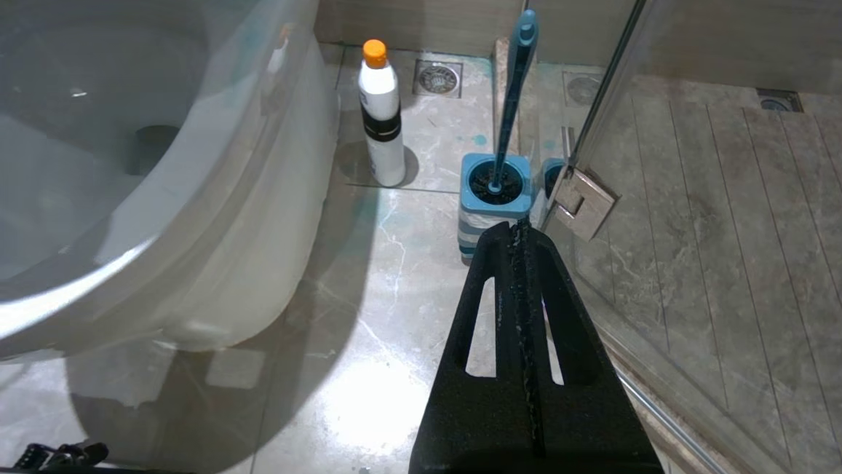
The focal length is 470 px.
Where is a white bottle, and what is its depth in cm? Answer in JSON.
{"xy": [380, 98], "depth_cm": 62.3}
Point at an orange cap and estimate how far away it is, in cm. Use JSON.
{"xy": [373, 49], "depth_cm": 59.8}
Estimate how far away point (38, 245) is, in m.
0.45
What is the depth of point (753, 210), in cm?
37.2
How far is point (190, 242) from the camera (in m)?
0.36
